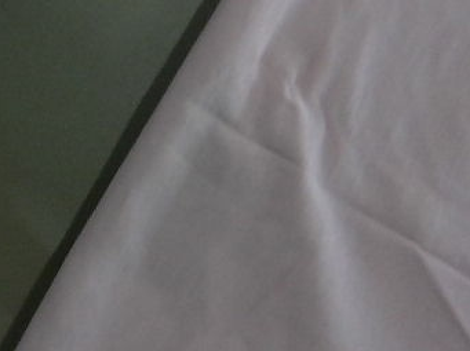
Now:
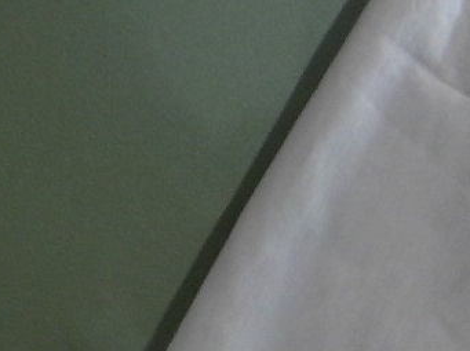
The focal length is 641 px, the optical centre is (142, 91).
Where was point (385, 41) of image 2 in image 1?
[190, 104]
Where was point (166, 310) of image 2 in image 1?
[2, 338]
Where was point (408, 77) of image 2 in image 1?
[212, 133]
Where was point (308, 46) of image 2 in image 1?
[127, 108]
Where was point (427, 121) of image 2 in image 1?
[228, 170]
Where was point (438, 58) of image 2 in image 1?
[238, 117]
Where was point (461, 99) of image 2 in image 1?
[256, 151]
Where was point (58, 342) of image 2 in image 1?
out of view
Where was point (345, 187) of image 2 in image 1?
[158, 228]
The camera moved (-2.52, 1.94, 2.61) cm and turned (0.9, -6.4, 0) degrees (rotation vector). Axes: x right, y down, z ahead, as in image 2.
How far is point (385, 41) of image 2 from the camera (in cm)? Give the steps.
In image 1: (190, 104)
Lens distortion: small
Corrected for the turn = (190, 104) rotated by (-0.9, 6.4, 0) degrees = (263, 114)
Shift in x = 263 − 385 = -122 px
Pixels from centre = 263 − 142 = 121 px
Depth = (focal length × move right − pixels from centre × move ahead) ÷ shift = (641 × (-2.52) − 121 × 2.61) ÷ (-122) = (-1615.32 − 315.81) ÷ (-122) = -1931.13 ÷ (-122) = 15.8 cm
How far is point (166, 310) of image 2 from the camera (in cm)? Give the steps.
In image 1: (2, 338)
Lens distortion: small
Corrected for the turn = (2, 338) rotated by (-0.9, 6.4, 0) degrees = (75, 345)
Shift in x = 75 − 166 = -91 px
Pixels from centre = 75 − 142 = -67 px
Depth = (focal length × move right − pixels from centre × move ahead) ÷ shift = (641 × (-2.52) − (-67) × 2.61) ÷ (-91) = (-1615.32 − (-174.87)) ÷ (-91) = -1440.45 ÷ (-91) = 15.8 cm
